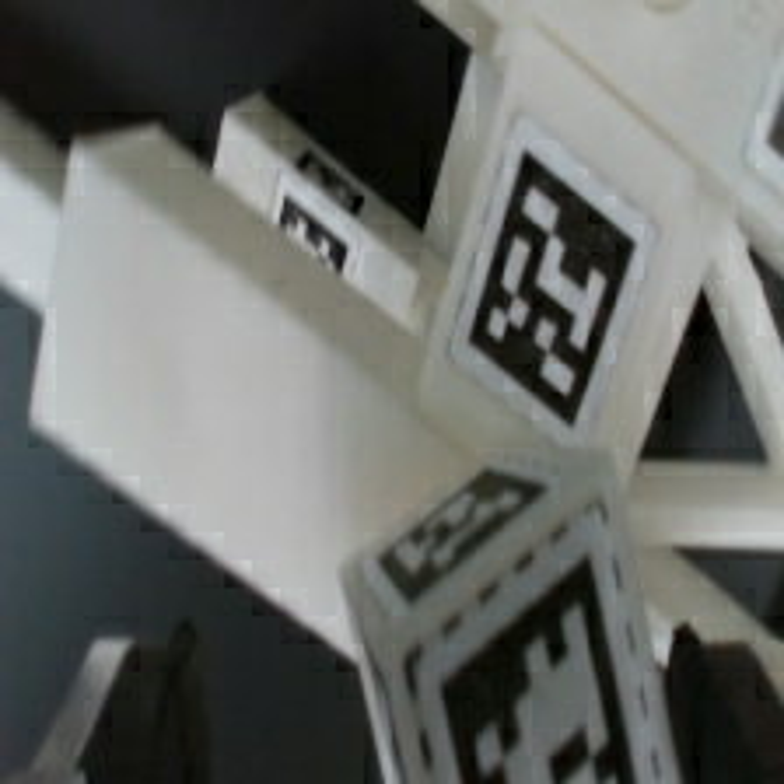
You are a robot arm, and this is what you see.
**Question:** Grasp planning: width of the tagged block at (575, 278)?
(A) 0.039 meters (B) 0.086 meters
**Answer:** A

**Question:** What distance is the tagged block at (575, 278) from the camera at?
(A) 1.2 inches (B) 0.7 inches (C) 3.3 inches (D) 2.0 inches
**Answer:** C

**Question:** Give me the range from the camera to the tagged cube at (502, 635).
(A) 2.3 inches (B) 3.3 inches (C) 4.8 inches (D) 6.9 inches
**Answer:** A

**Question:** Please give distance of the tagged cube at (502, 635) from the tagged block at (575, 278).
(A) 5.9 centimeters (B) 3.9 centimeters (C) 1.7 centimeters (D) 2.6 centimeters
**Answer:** B

